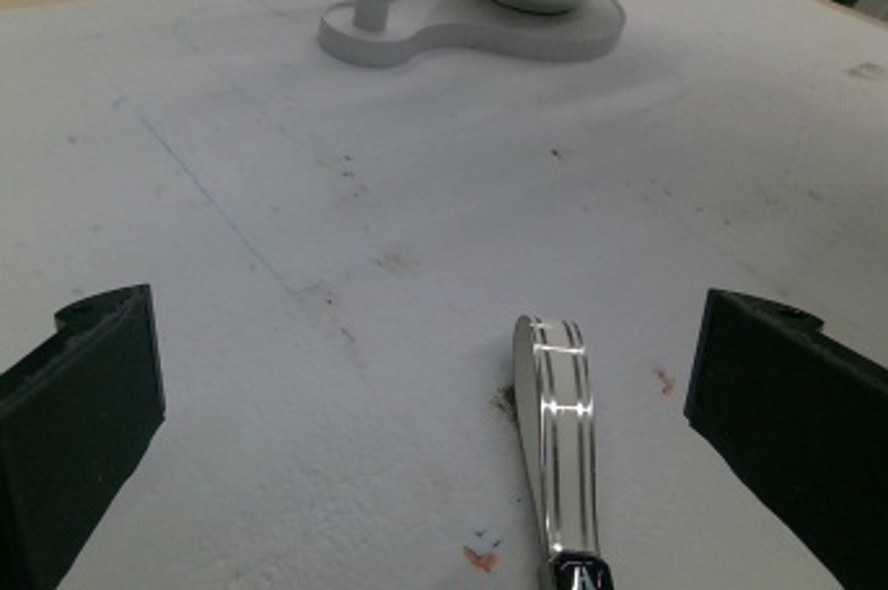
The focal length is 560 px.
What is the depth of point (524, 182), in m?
0.271
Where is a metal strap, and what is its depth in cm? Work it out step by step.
Pixel: (557, 446)
Endpoints: (523, 457), (595, 449)
Apparent size = √((595 − 523)² + (457 − 449)²) = 72 px
Real size ≈ 2.0 cm
Distance from the camera = focal length × real size ÷ apparent size = 560 × 2.0 ÷ 72 = 15.6 cm
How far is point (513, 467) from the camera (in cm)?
17.0
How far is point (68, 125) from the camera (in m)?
0.251
